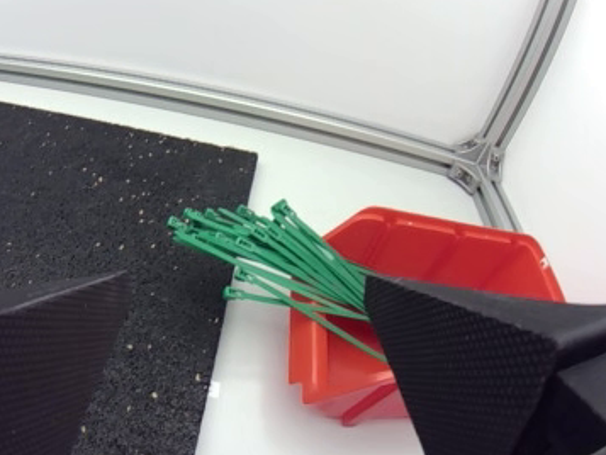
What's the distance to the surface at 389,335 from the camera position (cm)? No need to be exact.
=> Approx. 10 cm.
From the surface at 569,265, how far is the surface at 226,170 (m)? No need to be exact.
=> Approx. 0.45 m.
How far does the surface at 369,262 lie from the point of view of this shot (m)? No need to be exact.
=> Approx. 0.34 m.
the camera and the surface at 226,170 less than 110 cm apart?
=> Yes.
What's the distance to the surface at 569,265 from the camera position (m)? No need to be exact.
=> Approx. 0.40 m.
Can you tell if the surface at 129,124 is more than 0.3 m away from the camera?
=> Yes.
